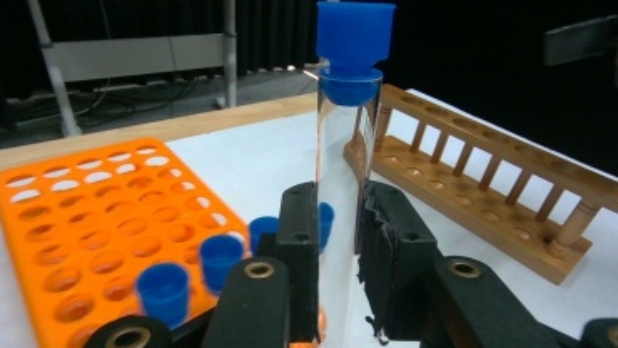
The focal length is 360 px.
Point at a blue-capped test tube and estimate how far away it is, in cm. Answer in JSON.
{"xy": [353, 22], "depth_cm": 6.2}
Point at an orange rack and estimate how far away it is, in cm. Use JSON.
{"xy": [109, 211], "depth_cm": 24.5}
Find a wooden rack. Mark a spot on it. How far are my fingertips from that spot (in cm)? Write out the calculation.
Where the fingertips would meet: pixel (336, 225), depth ≈ 11.4 cm
Wooden rack: pixel (548, 245), depth ≈ 31.6 cm
Ahead = object depth - fingertip depth = 31.6 - 11.4 = 20.2 cm
Right of the fingertips ≈ 20.3 cm
Down from the fingertips ≈ 3.1 cm
Straight-line distance = sqrt(ahead^2 + right^2 + down^2) = sqrt(20.2^2 + 20.3^2 + 3.1^2) = 28.8 cm
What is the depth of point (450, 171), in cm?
40.2
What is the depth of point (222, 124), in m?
0.510
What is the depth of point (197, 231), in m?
0.234
